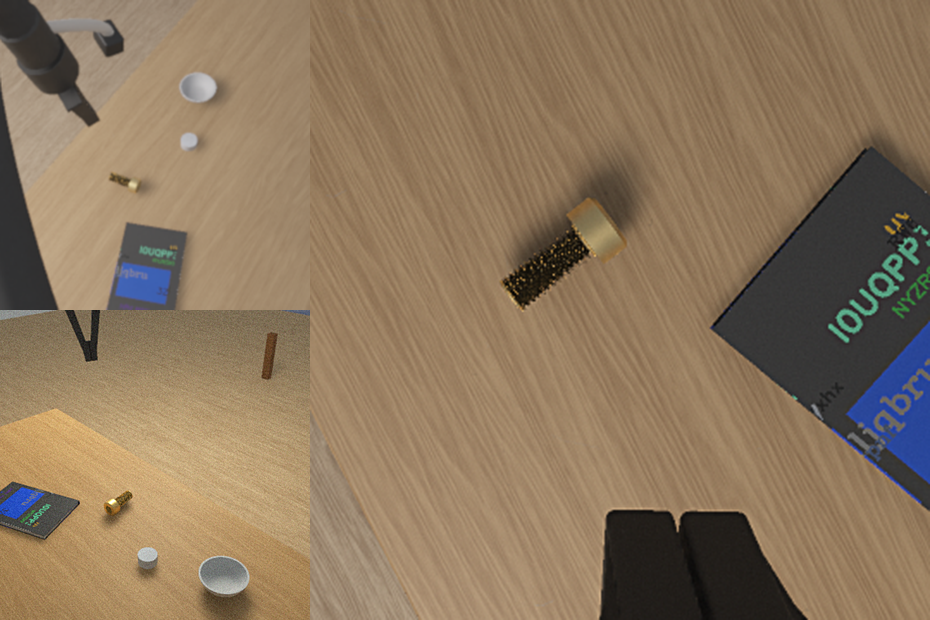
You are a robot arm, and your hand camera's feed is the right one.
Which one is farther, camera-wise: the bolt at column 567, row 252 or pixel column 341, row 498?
pixel column 341, row 498
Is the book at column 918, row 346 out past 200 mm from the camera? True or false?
true
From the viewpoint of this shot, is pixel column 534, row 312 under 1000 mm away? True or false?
true
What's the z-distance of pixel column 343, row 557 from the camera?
1089 mm
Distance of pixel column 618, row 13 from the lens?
398 mm
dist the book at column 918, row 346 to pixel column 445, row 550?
267 mm
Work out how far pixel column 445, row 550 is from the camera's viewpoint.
419 mm
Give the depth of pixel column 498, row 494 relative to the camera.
418 mm
